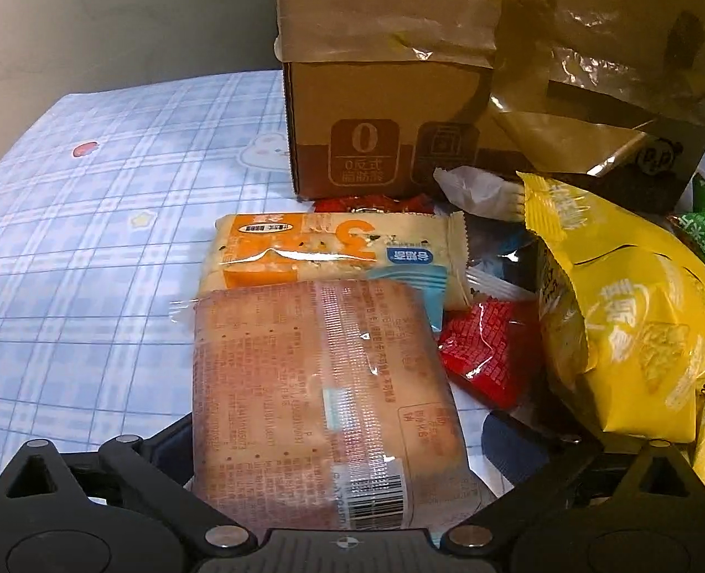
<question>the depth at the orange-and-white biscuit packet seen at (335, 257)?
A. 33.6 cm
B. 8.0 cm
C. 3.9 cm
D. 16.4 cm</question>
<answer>D.</answer>
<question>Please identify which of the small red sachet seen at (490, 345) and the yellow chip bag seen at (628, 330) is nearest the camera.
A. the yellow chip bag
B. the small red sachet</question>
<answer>A.</answer>
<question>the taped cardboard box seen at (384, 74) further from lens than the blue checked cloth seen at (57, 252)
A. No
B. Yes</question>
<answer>A.</answer>
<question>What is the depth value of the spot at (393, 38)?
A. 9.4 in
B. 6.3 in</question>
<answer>B.</answer>
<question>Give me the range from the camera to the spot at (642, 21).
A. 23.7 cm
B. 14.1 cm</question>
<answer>B.</answer>
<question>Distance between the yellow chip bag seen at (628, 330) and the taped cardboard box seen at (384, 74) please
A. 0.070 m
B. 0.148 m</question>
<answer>B.</answer>
